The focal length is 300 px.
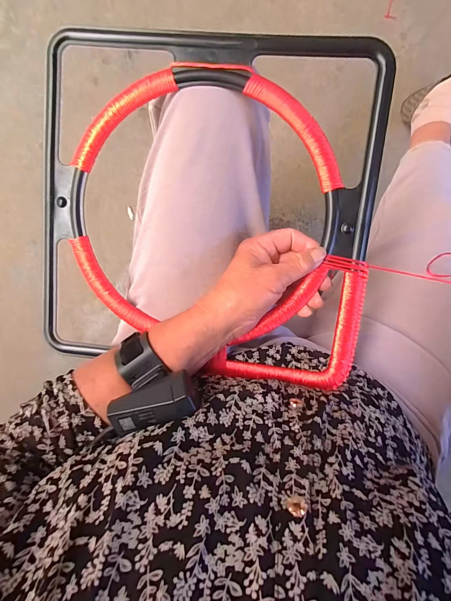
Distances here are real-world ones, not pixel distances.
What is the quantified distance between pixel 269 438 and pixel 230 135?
270mm

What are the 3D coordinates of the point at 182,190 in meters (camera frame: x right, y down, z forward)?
(-0.041, -0.106, 0.295)

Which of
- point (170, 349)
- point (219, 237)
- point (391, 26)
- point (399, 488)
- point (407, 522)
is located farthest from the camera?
point (391, 26)

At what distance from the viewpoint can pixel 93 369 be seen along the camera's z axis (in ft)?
0.899

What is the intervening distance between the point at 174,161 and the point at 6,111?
0.837m

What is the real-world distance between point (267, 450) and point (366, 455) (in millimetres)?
79

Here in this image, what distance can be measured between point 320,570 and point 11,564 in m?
0.170

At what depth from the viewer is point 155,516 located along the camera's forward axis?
174mm

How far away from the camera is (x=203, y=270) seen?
1.014 ft

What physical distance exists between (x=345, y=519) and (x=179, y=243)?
9.86 inches

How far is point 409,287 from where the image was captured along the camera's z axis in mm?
393

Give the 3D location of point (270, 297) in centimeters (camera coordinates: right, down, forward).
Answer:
(4.0, -0.2, 26.9)

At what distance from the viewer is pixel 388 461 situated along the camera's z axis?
0.243m

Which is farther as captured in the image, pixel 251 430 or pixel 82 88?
pixel 82 88

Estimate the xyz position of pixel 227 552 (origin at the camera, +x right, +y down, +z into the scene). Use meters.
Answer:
(0.001, 0.135, 0.163)

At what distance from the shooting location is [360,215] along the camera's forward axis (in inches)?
11.36

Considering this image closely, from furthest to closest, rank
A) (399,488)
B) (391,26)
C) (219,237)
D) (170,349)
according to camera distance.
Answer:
(391,26), (219,237), (170,349), (399,488)

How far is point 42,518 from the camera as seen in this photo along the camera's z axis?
0.197 meters

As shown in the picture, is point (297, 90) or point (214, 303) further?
point (297, 90)

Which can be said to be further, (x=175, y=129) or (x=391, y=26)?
(x=391, y=26)

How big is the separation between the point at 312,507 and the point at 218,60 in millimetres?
366

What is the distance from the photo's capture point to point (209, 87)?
11.06 inches

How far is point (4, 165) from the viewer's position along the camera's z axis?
0.854 m
